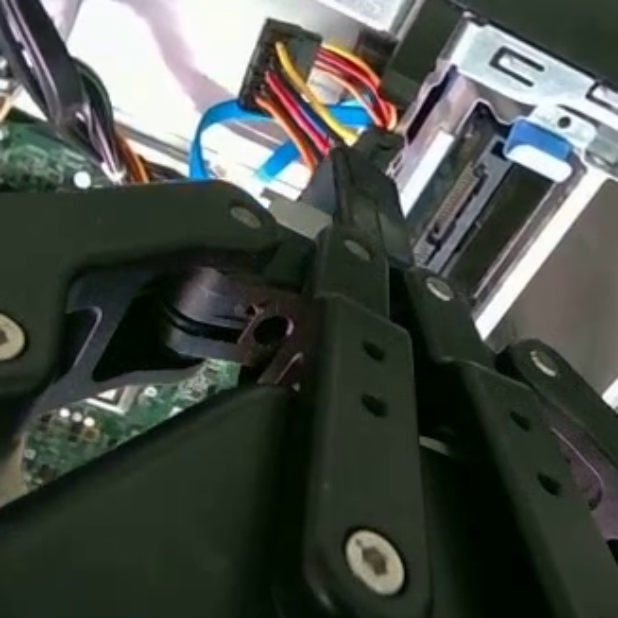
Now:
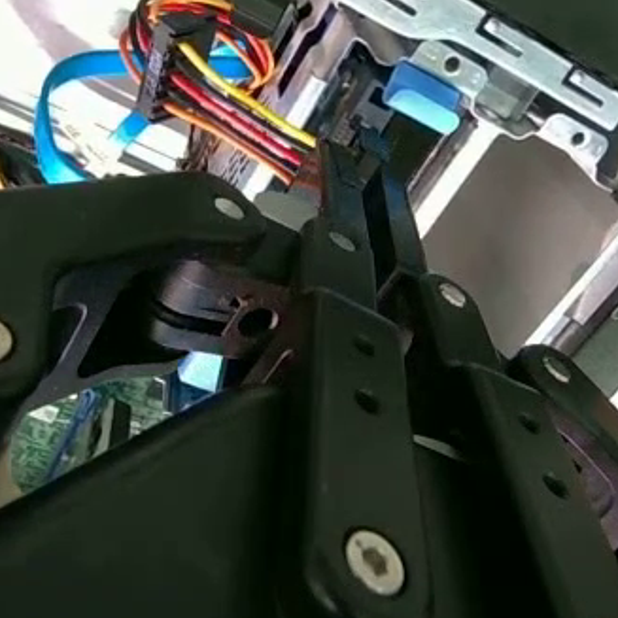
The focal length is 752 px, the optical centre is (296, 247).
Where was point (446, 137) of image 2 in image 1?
[559, 183]
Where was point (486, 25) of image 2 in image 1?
[595, 92]
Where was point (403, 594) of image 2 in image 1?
on the gripper
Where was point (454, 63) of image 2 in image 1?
[566, 121]
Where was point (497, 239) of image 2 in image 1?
[607, 265]
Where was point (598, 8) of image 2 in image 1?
out of view
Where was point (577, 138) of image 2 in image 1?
out of view
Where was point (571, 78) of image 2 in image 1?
out of view
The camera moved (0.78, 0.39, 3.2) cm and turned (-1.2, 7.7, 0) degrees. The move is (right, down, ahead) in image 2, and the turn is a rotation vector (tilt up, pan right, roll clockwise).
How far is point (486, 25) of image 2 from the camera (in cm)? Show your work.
In image 1: (595, 92)
Lens distortion: small
Without the rotation = (595, 92) rotated by (1.2, -7.7, 0) degrees = (484, 82)
Disparity in y = 82 − 25 = 57 px
Pixels from centre = 82 − 247 = -165 px
Depth = (focal length × move down − pixels from centre × move ahead) / disparity = (752 × 0.39 − (-165) × 3.2) / 57 = (293.28 − (-528)) / 57 = 821.28 / 57 = 14.4 cm
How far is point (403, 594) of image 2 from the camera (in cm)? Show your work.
In image 1: it moves with the camera, so can't triangulate
Depth ≈ 6.5 cm
